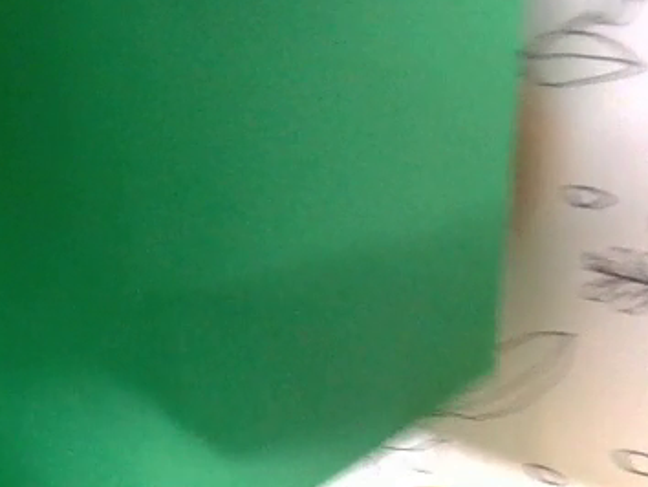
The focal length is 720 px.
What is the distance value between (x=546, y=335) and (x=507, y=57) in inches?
1.42

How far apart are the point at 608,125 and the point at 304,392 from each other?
57 mm

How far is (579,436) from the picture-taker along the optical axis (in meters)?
0.098

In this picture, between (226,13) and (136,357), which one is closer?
(226,13)

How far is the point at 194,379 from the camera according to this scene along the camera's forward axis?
0.113 metres

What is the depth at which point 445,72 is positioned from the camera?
0.288 ft

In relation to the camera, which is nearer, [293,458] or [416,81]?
[416,81]

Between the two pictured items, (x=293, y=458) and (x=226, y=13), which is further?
(x=293, y=458)

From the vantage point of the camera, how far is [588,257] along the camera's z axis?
0.090 meters

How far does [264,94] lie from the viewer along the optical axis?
3.73 inches

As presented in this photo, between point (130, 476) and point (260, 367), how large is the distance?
0.032 metres

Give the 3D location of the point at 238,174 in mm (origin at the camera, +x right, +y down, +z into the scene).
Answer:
(-12, -10, 99)

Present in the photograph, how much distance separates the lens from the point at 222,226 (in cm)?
10.3

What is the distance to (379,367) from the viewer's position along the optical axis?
10.4 cm

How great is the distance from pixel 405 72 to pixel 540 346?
0.040 m

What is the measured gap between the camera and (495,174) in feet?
0.296

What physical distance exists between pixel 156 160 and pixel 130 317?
0.086ft

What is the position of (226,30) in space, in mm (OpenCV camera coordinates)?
(-13, -28, 93)

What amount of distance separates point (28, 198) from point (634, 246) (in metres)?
0.085

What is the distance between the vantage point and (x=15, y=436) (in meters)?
0.115

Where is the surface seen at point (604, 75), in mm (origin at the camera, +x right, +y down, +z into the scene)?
(32, -19, 83)
